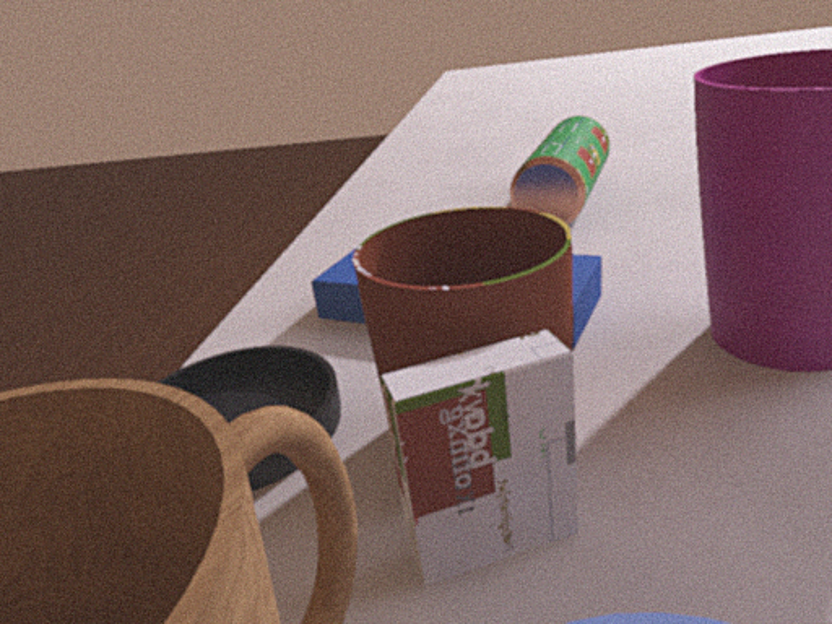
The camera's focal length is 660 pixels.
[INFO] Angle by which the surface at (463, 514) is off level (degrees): 90°
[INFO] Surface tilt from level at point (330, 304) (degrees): 90°
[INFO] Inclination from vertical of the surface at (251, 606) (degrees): 3°
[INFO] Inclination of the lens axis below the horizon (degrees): 26°
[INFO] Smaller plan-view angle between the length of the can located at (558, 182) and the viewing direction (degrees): 26°
